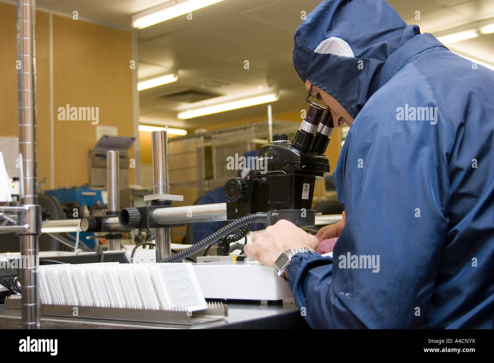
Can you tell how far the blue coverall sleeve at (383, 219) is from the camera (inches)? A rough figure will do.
Depth: 48 inches.

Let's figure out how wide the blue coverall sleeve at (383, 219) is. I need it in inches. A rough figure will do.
I'd say 7 inches.

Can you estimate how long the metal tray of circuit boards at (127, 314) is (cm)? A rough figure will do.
34 centimetres or so.

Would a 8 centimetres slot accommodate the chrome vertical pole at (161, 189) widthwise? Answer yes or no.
yes

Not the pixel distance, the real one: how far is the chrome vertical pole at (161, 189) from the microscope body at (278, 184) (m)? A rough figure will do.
About 0.27 metres, straight-line.

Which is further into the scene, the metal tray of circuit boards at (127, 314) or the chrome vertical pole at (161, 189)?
I think the chrome vertical pole.

